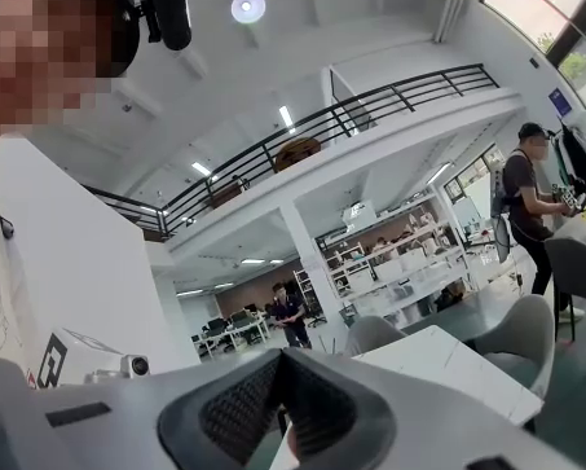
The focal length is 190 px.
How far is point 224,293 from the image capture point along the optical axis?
7.722m

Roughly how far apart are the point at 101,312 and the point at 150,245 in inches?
108.78

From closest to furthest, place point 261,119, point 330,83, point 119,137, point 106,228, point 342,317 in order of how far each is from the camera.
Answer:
1. point 106,228
2. point 342,317
3. point 119,137
4. point 330,83
5. point 261,119

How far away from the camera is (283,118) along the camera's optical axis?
552.5 centimetres

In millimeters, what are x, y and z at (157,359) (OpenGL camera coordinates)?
(-840, -758, -897)

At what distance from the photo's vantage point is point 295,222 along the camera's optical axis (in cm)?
288.7

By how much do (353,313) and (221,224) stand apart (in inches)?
96.53

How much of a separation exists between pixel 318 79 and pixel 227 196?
415.7 centimetres

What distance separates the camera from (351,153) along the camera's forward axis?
2.812m

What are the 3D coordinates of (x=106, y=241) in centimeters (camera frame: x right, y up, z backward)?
(-118.1, -1.1, -93.7)

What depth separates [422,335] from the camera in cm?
76.6

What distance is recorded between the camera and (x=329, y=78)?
432.5 cm

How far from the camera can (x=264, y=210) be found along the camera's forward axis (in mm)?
3004

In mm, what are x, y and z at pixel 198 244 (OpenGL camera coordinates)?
(-1668, -139, -3212)

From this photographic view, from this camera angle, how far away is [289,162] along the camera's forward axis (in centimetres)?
359.9

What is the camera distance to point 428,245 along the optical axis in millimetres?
2832

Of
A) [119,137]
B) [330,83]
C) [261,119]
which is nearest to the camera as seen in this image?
[119,137]

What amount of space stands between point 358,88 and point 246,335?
26.213ft

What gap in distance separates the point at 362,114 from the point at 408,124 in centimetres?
81.4

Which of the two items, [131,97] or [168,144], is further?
[168,144]

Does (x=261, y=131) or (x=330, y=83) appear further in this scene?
(x=261, y=131)

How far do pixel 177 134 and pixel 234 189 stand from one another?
2.410m

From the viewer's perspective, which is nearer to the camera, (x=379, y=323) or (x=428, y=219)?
(x=379, y=323)
